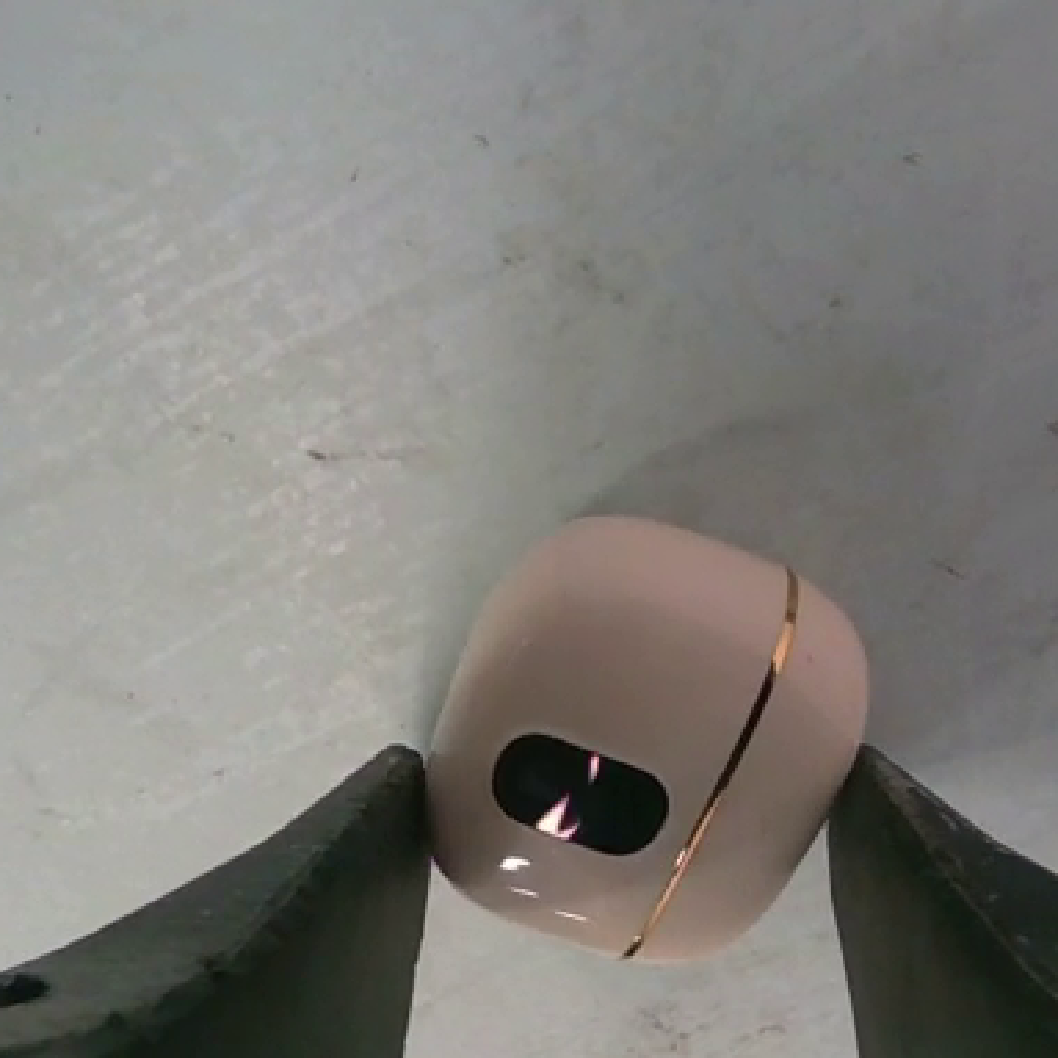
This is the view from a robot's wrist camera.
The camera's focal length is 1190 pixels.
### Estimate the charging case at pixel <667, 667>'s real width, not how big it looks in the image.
4.4 centimetres

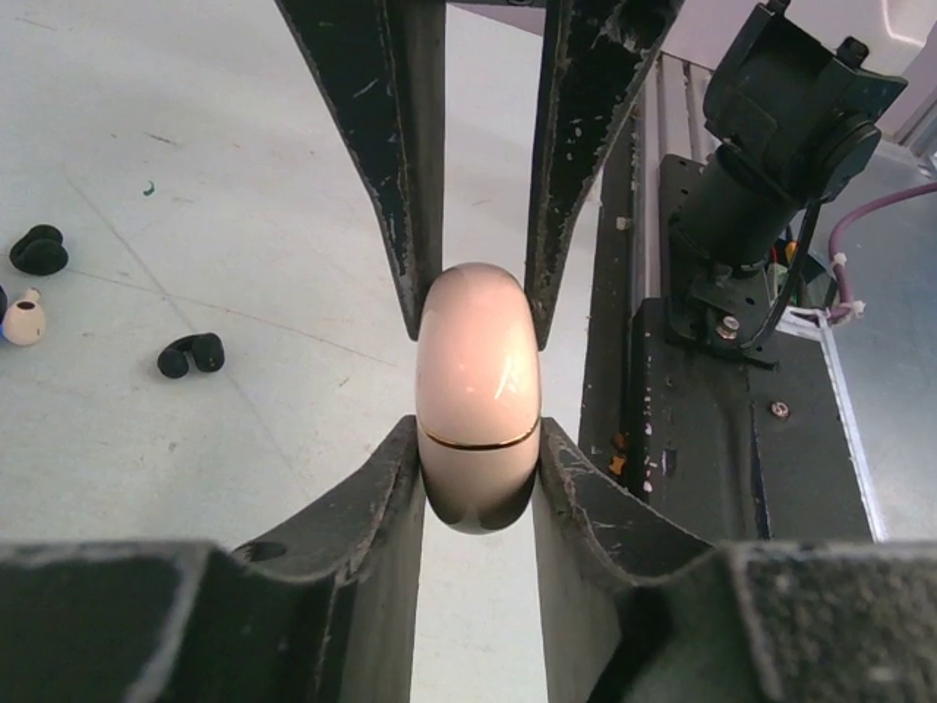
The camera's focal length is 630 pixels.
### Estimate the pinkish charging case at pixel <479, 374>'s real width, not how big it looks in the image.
2.2 centimetres

